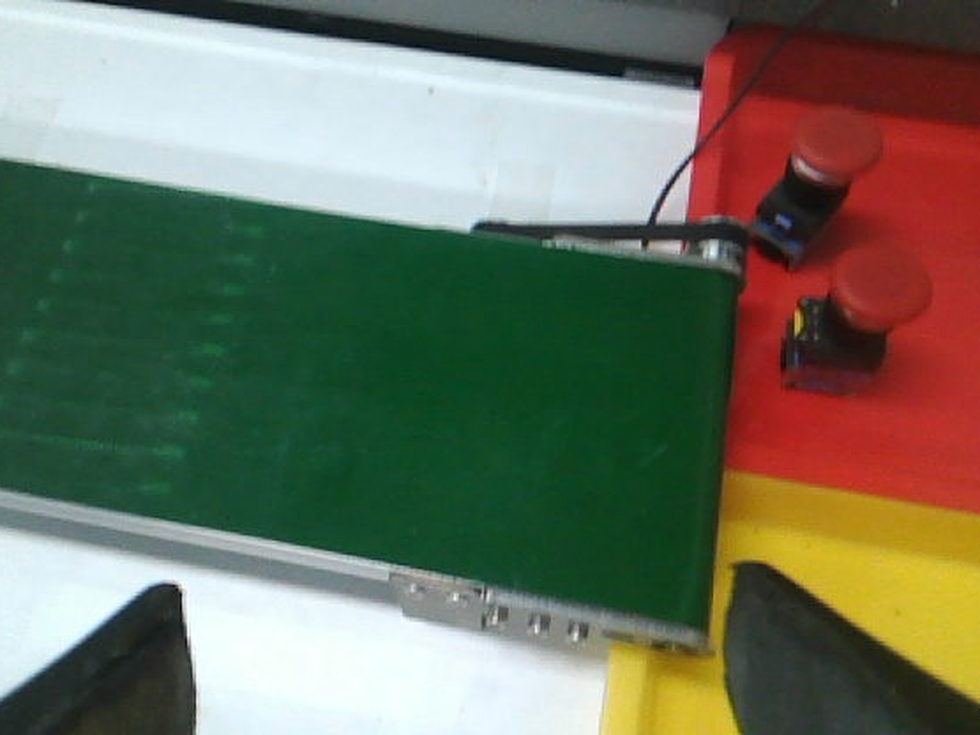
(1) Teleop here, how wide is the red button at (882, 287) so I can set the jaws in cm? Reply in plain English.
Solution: To fit around the red button at (882, 287), the fingers should spread 3.5 centimetres.
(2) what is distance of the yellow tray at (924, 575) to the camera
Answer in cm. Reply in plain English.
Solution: In camera coordinates, the yellow tray at (924, 575) has a depth of 36.5 centimetres.
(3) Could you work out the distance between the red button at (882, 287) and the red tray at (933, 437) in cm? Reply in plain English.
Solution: In the real scene, the red button at (882, 287) and the red tray at (933, 437) are separated by 9.5 centimetres, point to point.
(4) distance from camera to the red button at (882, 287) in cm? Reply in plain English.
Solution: The image puts the red button at (882, 287) at a depth of 33.6 centimetres.
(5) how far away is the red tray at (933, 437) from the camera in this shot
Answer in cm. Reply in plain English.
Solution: The red tray at (933, 437) sits 39.1 centimetres from the camera.
